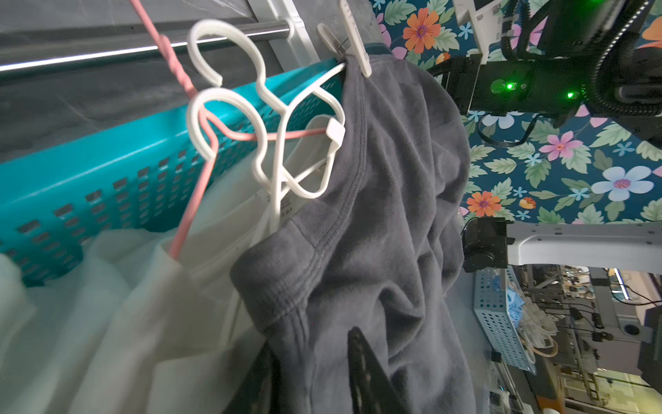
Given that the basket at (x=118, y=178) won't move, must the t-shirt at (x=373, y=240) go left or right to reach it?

Left.

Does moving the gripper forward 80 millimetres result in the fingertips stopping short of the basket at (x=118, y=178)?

No.

